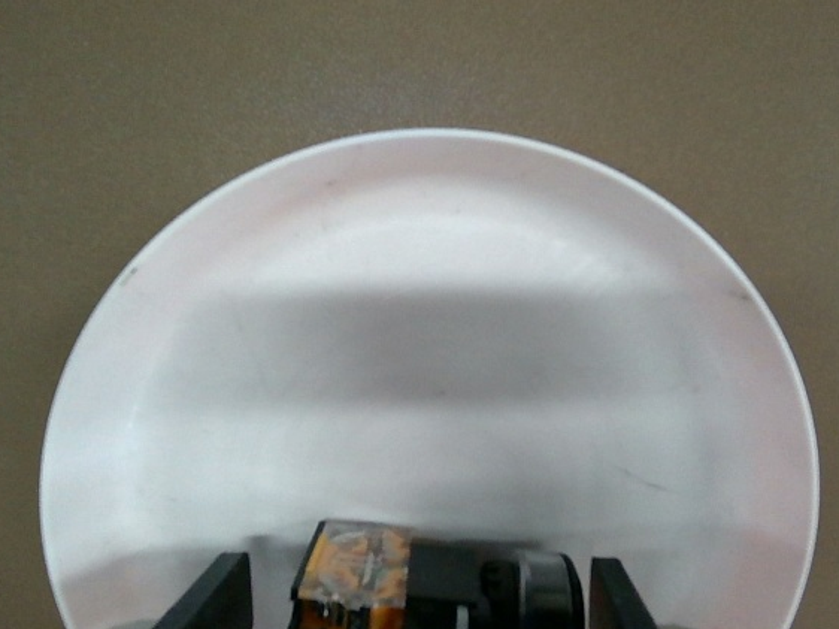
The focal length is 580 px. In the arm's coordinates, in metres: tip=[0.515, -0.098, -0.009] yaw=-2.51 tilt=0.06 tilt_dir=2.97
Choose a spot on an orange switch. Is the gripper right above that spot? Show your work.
Orange switch: at (430, 613)
Where the gripper would land: (425, 571)
Gap right in the image ≈ 0.002 m
Gap up in the image ≈ 0.010 m (as if seen from straight overhead; perspective puts the point's pixel below the landing spot)
Image right, in the arm's axes = (cos(yaw), sin(yaw)) = (cos(-2.51), sin(-2.51)) = (-0.807, -0.590)
Image up, in the arm's axes = (-sin(yaw), cos(yaw)) = (0.590, -0.807)
Move = gap right × image right + gap up × image up = 0.002 × (-0.807, -0.590) + 0.010 × (0.590, -0.807) = (0.004, -0.009) m
New position = tip + move = (0.515, -0.098) + (0.004, -0.009) = (0.519, -0.107) m
Length of the move = √(0.004² + (-0.009)²) = 0.010 m
Lined up (within 0.02 m)? 0.010 < 0.02, so yes
